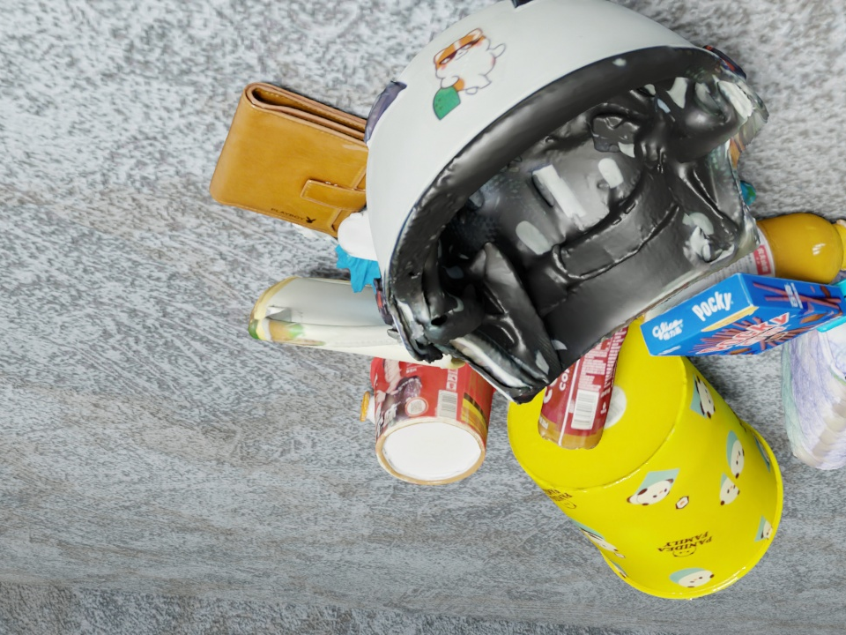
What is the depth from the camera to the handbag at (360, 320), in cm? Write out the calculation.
Edge pixels: (248, 330), (463, 363)
True size across the line of sight: about 17.4 cm
Size in pixels = sqrt((463 - 248)^2 + (363 - 330)^2) = 218 px
Focal length: about 810 px
Depth = focal length * true size / size in pixels = 810 * 17.4 / 218 = 64.7 cm
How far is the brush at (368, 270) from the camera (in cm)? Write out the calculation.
Edge pixels: (346, 270), (749, 183)
True size across the line of sight: about 31.7 cm
Size in pixels = sqrt((749 - 346)^2 + (270 - 183)^2) = 412 px
Depth = focal length * true size / size in pixels = 810 * 31.7 / 412 = 62.3 cm
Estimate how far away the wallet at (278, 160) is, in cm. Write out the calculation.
Edge pixels: (219, 155), (365, 203)
True size across the line of sight: about 11.1 cm
Size in pixels = sqrt((365 - 219)^2 + (203 - 155)^2) = 154 px
Depth = focal length * true size / size in pixels = 810 * 11.1 / 154 = 58.4 cm
